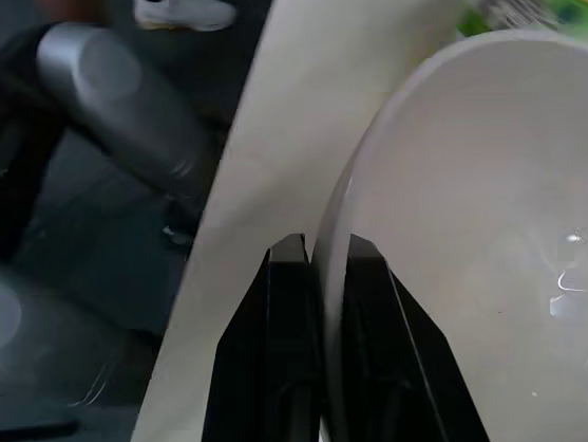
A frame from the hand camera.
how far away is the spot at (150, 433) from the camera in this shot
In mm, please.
201 millimetres

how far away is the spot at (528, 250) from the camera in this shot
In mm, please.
149 millimetres

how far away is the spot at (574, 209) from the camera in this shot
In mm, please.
150 millimetres

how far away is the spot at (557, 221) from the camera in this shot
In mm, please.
150 millimetres

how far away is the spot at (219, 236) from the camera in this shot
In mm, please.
228 millimetres

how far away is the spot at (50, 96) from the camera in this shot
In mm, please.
378 millimetres

